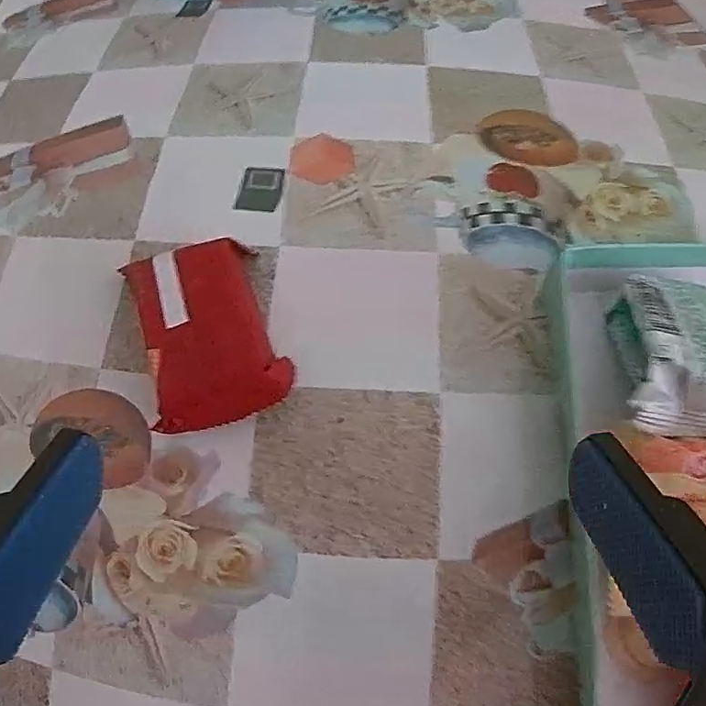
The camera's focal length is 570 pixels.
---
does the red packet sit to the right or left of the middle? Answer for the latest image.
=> left
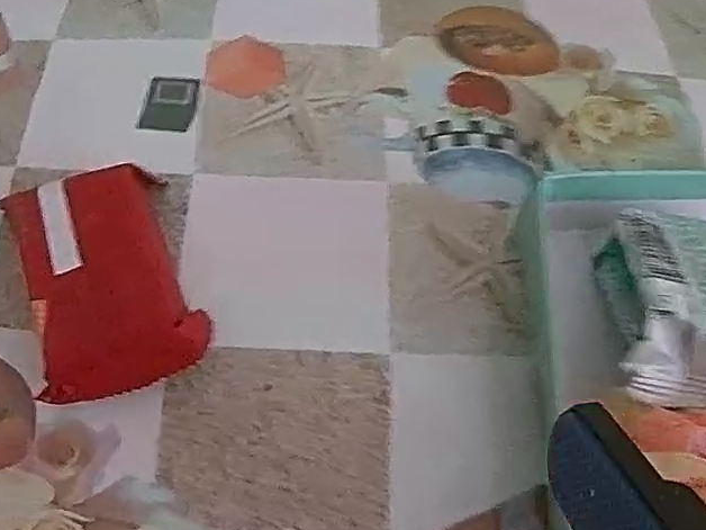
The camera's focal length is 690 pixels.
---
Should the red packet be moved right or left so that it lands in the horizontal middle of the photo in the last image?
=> right
